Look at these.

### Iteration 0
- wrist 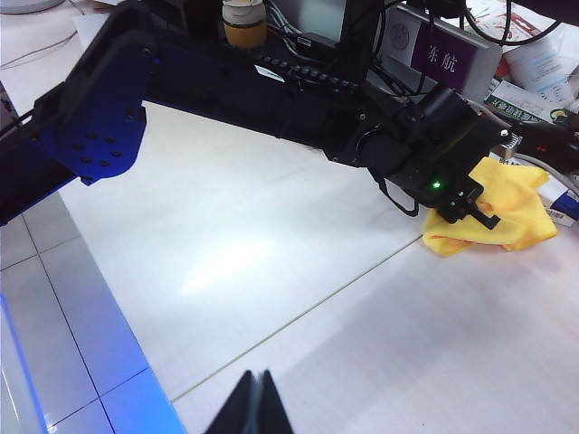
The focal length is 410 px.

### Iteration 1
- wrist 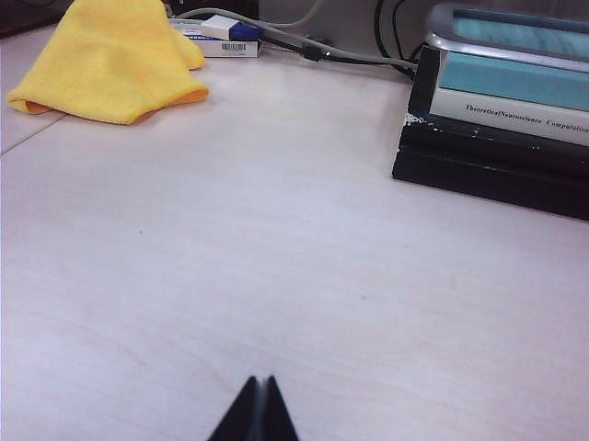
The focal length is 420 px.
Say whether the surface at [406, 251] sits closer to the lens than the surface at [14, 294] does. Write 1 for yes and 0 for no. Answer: 0
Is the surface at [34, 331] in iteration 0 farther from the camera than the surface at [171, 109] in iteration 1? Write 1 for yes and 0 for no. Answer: 1
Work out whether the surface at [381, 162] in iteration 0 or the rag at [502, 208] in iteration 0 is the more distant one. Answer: the rag at [502, 208] in iteration 0
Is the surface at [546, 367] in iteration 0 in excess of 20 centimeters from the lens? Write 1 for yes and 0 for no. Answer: 1
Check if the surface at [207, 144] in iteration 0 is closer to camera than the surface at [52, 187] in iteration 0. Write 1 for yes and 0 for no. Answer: 0
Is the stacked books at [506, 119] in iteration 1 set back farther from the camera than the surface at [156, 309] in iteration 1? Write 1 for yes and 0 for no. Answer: 1
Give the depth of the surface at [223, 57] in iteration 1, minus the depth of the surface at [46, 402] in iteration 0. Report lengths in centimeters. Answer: -58.4 centimeters
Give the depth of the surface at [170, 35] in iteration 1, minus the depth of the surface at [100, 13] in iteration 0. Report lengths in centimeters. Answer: -56.5 centimeters
